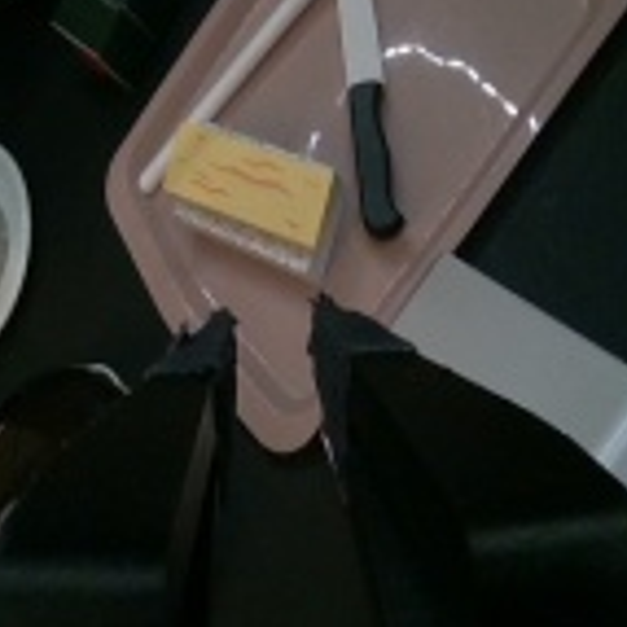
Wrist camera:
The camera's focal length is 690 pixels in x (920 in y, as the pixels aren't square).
[INFO] distance from the knife near [366, 28] to the butter block near [247, 186]: 3.2 inches
[INFO] real distance the spot at [181, 72] to the pink cutting board near [418, 54]: 4.7 inches
[INFO] depth to the pink cutting board near [418, 54]: 12.6 inches
